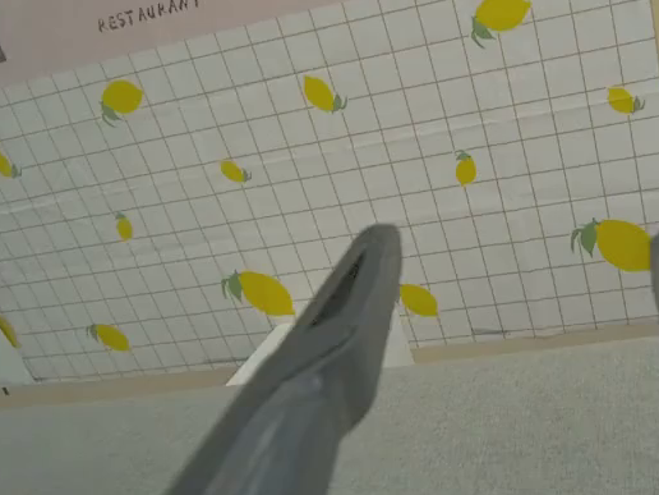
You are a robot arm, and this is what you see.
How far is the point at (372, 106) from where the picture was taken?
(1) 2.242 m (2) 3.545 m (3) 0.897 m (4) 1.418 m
3
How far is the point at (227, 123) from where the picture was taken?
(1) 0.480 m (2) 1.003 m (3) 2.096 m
2
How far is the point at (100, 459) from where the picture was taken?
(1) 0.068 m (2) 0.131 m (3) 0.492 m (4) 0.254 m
3
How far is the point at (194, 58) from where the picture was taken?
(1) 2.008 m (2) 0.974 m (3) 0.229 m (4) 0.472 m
2
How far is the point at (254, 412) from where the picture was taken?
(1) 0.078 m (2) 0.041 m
1
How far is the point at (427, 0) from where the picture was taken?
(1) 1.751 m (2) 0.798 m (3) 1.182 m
2
